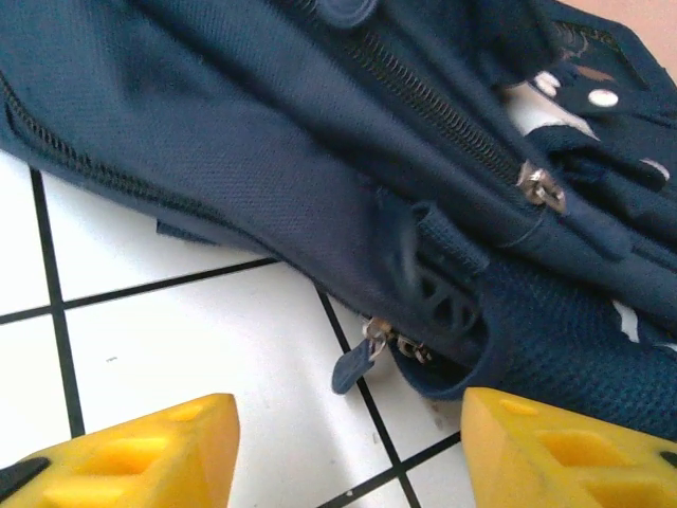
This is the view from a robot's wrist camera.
[request] The spot at pixel 156,463 — depth, in centimeters?
[reply] 6.3
[request] The spot at pixel 358,139 — depth, in centimeters?
[reply] 10.8
[request] The spot at pixel 389,34 — depth, in centimeters?
[reply] 9.8
[request] The spot at pixel 53,406 — depth, in centimeters?
[reply] 13.5
[request] The spot at pixel 127,418 — depth, in centimeters?
[reply] 14.0
[request] The spot at pixel 354,257 — depth, in centimeters?
[reply] 10.2
[request] So how far away from us is the spot at pixel 63,129 in this picture, in centimeters?
[reply] 9.5
[request] I'd like to know the distance between the spot at pixel 53,406 and the spot at pixel 358,139. Answer in centimeters.
[reply] 12.9
